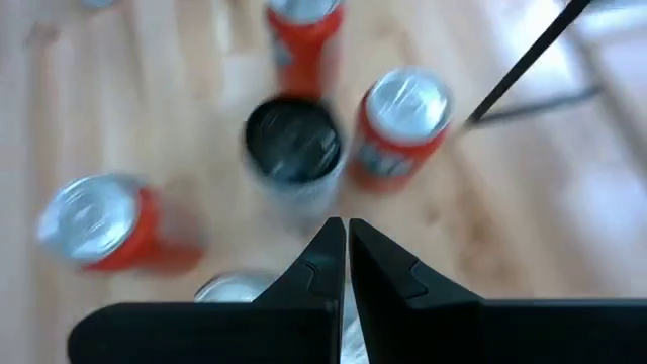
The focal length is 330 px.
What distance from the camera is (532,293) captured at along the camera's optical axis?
11.76 inches

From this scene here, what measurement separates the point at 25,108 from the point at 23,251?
155 millimetres

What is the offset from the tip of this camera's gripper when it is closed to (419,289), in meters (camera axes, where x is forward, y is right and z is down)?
(-0.047, 0.008, 0.002)

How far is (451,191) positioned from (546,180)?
10.0cm

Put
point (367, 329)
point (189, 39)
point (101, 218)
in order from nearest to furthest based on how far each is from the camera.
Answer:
1. point (367, 329)
2. point (101, 218)
3. point (189, 39)

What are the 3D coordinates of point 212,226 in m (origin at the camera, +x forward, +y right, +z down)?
(0.314, -0.104, 0.045)

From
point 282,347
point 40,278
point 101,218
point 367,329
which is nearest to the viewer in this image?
point 282,347

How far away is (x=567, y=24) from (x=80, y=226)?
0.332m

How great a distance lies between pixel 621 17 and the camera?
1.300ft

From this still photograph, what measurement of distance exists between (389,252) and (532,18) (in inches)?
17.72

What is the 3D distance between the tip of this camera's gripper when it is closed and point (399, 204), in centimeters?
22.3

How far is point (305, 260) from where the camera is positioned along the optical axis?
0.075 m

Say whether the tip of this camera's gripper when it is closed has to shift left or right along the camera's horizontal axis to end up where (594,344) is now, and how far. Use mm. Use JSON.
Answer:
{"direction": "right", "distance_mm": 20}

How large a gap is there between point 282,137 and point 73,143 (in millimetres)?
290

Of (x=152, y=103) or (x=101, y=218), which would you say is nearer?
(x=101, y=218)

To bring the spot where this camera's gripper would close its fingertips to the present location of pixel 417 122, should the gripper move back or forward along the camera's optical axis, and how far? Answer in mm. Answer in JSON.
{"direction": "forward", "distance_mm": 106}

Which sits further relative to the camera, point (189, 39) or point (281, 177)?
point (189, 39)

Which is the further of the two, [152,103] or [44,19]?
[44,19]

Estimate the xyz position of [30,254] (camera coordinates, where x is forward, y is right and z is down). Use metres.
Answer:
(0.304, -0.271, 0.070)

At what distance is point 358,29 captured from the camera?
0.388m

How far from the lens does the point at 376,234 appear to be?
0.091 m

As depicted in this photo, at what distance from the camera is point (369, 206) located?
0.322m

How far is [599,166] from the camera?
337 millimetres

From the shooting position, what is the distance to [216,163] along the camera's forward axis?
1.096 ft

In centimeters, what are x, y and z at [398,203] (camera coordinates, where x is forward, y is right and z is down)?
(32.3, 7.5, 2.4)

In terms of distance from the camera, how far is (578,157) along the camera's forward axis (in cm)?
34.0

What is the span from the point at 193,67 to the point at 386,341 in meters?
0.376
